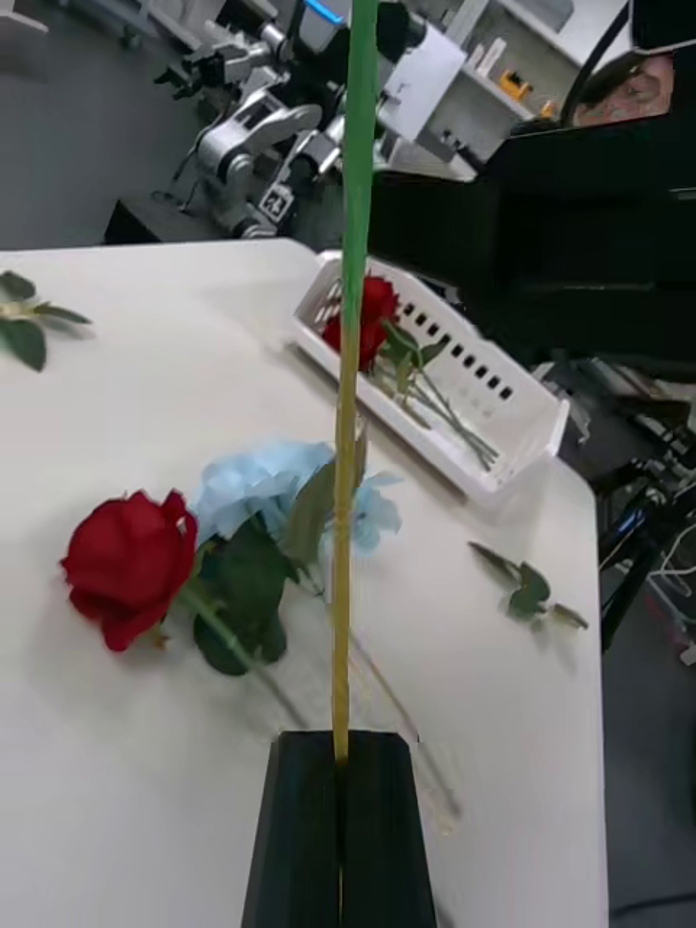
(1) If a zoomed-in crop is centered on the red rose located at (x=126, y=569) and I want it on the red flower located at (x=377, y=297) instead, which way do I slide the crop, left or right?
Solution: right
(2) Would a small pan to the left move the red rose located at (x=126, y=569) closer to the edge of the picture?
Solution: no
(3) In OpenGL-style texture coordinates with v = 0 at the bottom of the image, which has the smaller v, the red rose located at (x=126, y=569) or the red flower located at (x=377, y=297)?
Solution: the red rose
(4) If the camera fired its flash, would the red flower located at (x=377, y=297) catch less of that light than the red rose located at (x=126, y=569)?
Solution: yes
